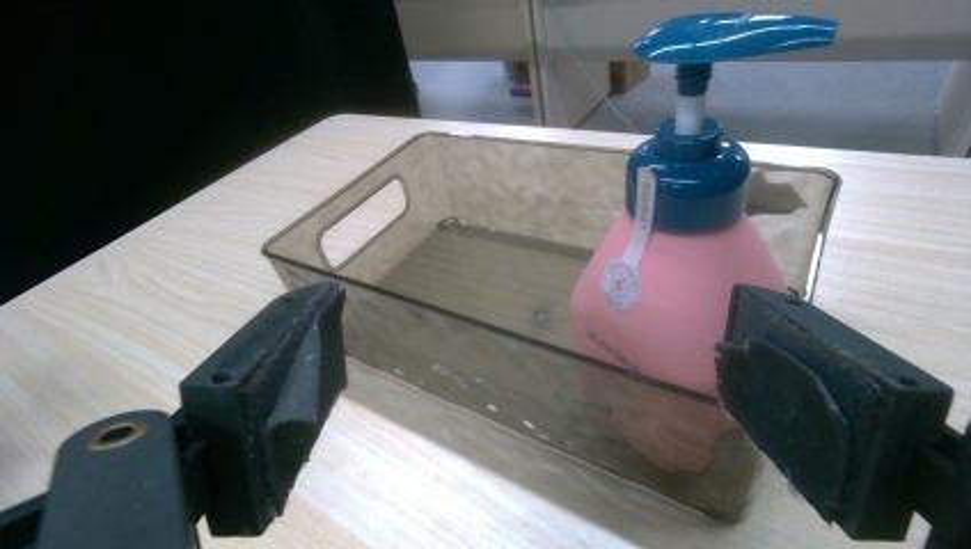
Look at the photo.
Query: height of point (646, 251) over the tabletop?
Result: 11.0 cm
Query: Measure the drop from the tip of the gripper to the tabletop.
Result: 13.9 cm
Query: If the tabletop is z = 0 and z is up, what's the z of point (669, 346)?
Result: 8.4 cm
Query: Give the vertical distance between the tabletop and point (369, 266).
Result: 1.9 cm
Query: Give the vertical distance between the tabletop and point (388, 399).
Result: 0.0 cm
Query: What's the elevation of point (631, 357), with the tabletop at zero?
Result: 7.4 cm
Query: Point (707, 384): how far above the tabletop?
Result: 7.5 cm
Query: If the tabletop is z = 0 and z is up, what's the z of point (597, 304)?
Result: 8.4 cm
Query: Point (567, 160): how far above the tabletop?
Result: 6.6 cm
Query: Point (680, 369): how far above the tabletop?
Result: 7.8 cm
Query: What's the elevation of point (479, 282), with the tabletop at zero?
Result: 0.0 cm
